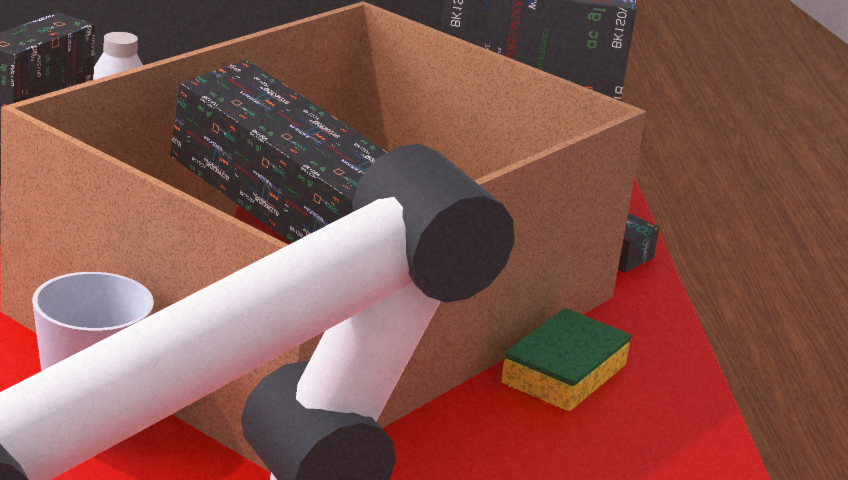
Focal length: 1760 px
Grasp planning: width of the sponge located at (565, 359) (cm)?
Answer: 7cm
